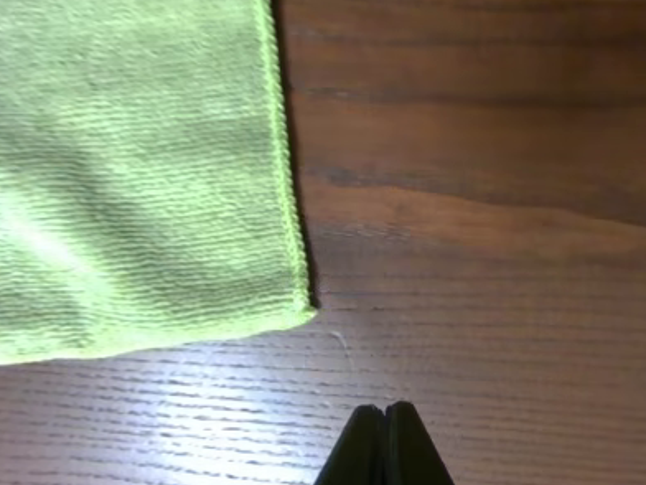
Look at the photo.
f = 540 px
Query: Give the depth of point x=167, y=274 relative to the camera. (in inches) Roughly is fine.
Result: Estimated at 7 inches.
Query: Would you say point x=608, y=124 or point x=215, y=357 is farther from the camera?
Result: It would be point x=215, y=357.
Query: How far apart are point x=167, y=274 and point x=458, y=230 in real space, point to point (inches)? Roughly is fine.
Result: Roughly 4 inches in a straight line.
Query: Checking: how far is point x=559, y=287 from my camera right now (inches)? Roughly is fine.
Result: 6 inches or so.
Query: Give me the range from the camera to point x=458, y=230. (in inches) Roughly is fine.
Result: About 6 inches.
Query: Distance of point x=137, y=223 from the lens (inches)? Roughly is fine.
Result: The depth is 7 inches.
Query: What's the distance to point x=25, y=17 from the camera position (inches)? Roughly is fine.
Result: It's about 7 inches away.
